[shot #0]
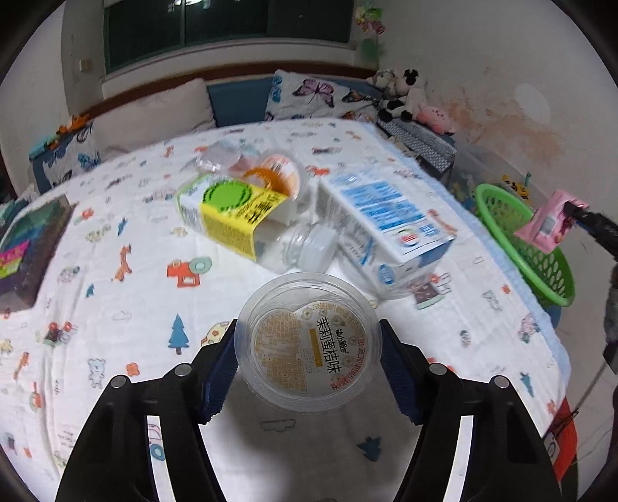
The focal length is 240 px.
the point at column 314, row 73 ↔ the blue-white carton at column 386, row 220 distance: 153.7 cm.
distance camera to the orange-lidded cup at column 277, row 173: 22.3 cm.
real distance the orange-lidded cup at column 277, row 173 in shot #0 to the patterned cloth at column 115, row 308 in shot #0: 20.5 cm.
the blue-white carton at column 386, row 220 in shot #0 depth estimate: 16.3 cm.
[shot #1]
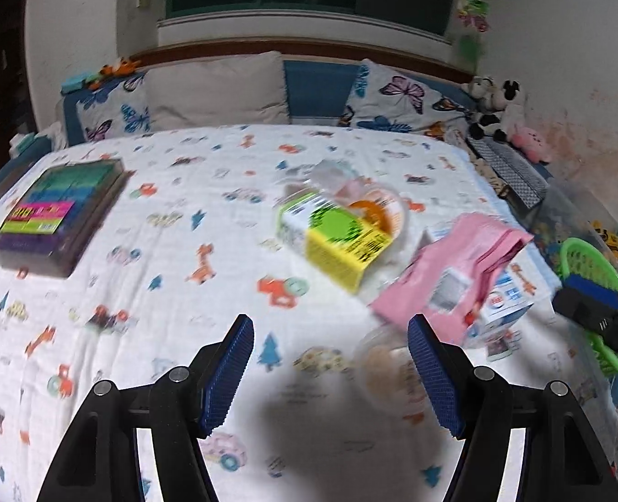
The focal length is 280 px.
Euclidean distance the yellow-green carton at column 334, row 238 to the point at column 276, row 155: 24.8 cm.
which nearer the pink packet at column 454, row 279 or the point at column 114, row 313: The pink packet at column 454, row 279.
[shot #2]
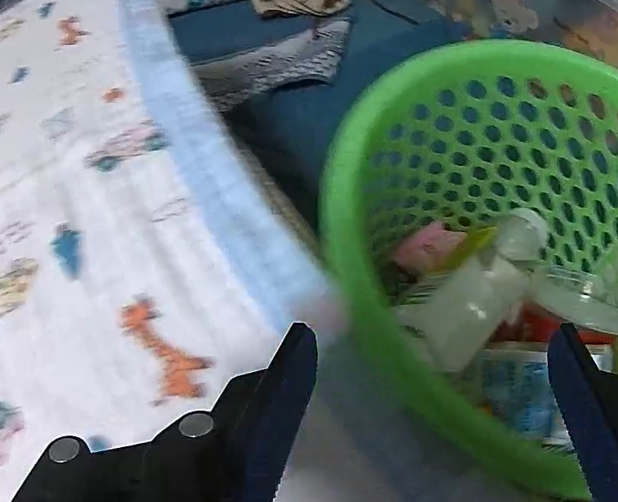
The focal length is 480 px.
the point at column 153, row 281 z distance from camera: 20.3 cm.
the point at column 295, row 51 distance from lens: 73.8 cm.
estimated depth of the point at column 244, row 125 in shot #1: 51.9 cm.
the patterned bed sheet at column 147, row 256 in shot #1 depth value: 27.1 cm.
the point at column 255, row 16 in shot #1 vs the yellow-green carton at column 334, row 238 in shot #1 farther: The point at column 255, row 16 in shot #1.
